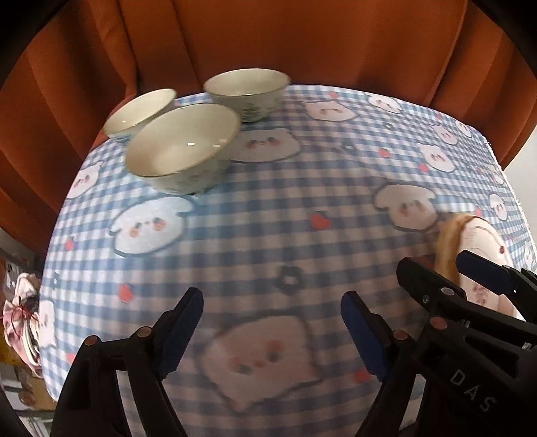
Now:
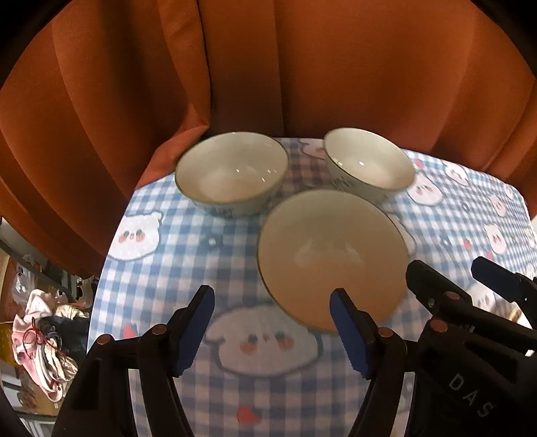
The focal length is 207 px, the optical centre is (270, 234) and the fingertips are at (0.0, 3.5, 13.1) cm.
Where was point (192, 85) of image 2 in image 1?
[121, 68]
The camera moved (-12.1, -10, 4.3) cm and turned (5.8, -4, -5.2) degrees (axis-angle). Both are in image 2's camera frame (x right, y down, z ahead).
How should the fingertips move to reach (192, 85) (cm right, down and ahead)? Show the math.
Match in image 1: (121, 68)
Lens distortion: too large to triangulate
Depth by eye: about 20.6 cm
Right of the camera: about -10.3 cm
Down from the camera: about -19.7 cm
Offset = (right, down, depth) - fingertips = (-10.3, -19.7, 20.6) - (0.0, 3.5, 13.1) = (-10.3, -23.2, 7.5) cm
Between the fingers? no
